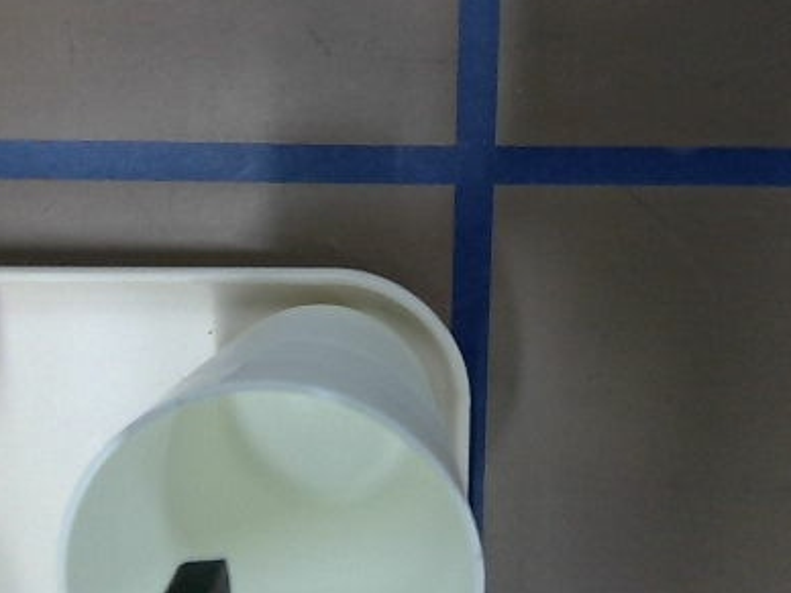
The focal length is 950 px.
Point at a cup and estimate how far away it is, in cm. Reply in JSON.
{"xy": [296, 459], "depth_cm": 25.5}
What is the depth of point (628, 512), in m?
0.262
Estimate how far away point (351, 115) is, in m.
0.236
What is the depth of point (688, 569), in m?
0.267
